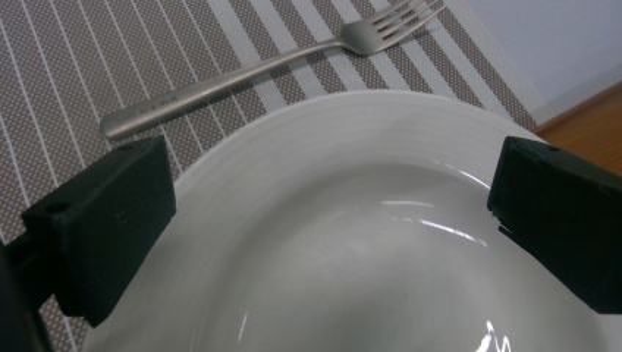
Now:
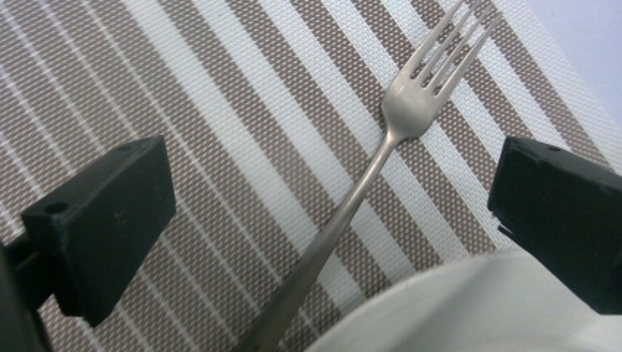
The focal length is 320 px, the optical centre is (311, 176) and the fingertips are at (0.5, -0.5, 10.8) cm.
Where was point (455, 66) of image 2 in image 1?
[406, 27]
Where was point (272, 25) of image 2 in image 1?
out of view
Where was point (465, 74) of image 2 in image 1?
[414, 33]
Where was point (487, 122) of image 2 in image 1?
[428, 65]
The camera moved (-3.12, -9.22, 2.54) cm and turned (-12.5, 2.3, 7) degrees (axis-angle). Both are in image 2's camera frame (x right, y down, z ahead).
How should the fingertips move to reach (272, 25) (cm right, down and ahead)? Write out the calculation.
Match in image 1: out of view, so can't triangulate
Estimated depth ~ 12.7 cm
Right of the camera = (x - centre x) * depth / focal length = (272 - 311) * 12.7 / 320 = -1.5 cm
Down from the camera = (y - centre y) * depth / focal length = (25 - 176) * 12.7 / 320 = -6.0 cm
From the fingertips = (right, down, depth) - fingertips = (-1.5, -6.0, 12.7) - (0.5, -0.5, 10.8) = (-2.0, -5.5, 1.9) cm
If I closed now, would that point be between the fingertips? no
